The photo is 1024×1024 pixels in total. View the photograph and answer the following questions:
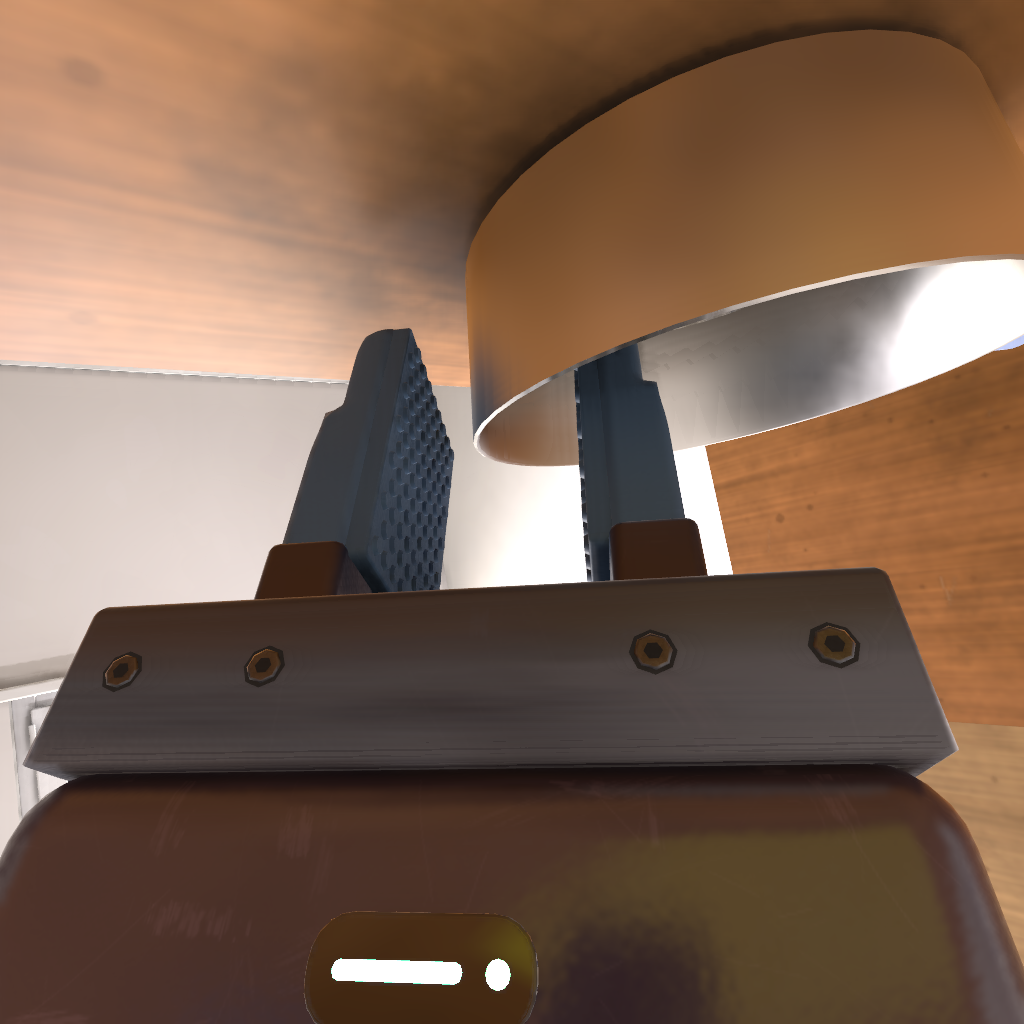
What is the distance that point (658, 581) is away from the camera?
0.068 m

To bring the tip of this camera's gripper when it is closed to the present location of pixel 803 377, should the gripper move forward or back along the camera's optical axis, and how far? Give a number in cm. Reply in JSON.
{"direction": "forward", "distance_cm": 2.2}

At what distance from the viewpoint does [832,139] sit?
69 mm

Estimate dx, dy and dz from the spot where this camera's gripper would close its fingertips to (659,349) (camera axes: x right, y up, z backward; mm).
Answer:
(41, 18, -34)

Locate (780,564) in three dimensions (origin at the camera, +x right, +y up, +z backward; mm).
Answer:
(165, -32, -369)

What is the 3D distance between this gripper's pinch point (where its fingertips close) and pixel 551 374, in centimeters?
4.8

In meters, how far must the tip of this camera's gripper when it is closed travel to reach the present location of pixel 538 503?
1.726

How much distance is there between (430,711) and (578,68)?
0.079 meters

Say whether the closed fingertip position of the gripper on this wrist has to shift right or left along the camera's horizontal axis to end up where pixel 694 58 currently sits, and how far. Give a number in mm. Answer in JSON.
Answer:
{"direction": "right", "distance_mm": 25}

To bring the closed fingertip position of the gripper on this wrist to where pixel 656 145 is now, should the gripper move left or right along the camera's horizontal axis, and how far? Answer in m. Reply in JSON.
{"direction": "right", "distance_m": 0.019}

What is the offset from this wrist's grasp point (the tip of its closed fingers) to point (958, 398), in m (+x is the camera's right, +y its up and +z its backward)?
(0.218, 0.029, -0.163)

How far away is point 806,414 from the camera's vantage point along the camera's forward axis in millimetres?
152

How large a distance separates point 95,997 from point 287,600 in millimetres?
39

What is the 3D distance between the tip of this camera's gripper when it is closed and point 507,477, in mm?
1838

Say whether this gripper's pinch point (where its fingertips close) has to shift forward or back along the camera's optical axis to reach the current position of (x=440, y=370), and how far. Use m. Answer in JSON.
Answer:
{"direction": "forward", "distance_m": 0.041}

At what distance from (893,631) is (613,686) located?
2.8 centimetres

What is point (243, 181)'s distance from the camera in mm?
84

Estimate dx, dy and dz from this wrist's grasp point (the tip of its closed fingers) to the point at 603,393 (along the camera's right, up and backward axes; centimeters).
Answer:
(1.6, -0.7, 3.3)

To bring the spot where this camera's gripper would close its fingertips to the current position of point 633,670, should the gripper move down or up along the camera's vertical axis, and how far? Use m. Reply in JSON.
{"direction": "down", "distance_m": 0.042}

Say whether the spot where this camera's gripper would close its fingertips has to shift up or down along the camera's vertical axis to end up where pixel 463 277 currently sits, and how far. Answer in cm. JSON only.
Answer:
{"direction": "up", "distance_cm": 2.1}
